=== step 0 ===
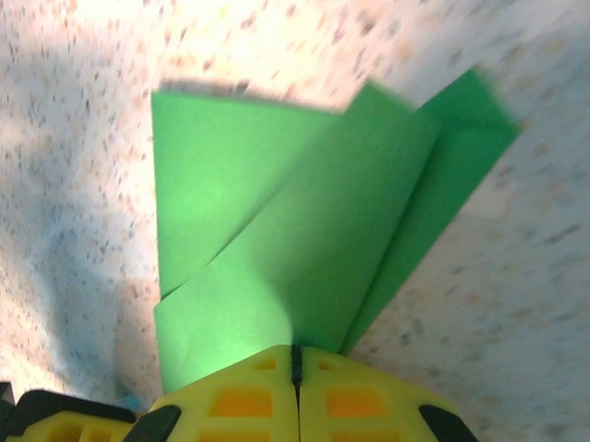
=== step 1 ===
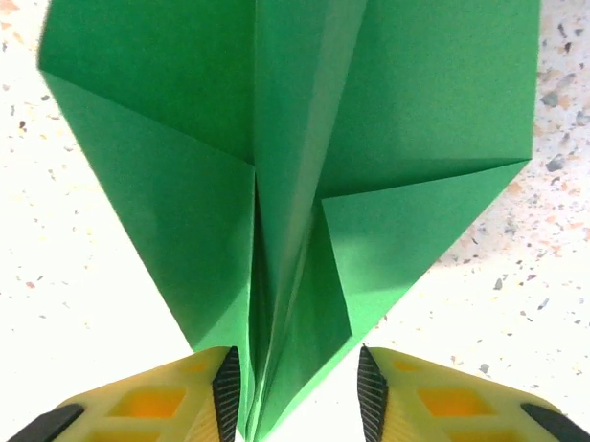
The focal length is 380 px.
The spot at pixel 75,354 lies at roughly 0.126 meters from the camera.
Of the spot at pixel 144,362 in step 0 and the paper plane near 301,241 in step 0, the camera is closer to the paper plane near 301,241 in step 0.
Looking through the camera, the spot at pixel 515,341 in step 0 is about 0.066 meters away.
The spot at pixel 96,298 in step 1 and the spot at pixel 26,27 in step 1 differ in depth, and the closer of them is the spot at pixel 26,27 in step 1.
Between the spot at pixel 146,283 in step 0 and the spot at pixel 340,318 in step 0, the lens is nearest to the spot at pixel 340,318 in step 0.
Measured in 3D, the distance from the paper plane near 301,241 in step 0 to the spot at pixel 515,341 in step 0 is 0.044 meters.
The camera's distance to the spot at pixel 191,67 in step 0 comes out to 0.092 meters.
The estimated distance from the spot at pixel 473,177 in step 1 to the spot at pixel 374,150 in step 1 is 0.028 meters.
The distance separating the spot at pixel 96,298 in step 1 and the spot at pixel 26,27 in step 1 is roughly 0.077 meters.
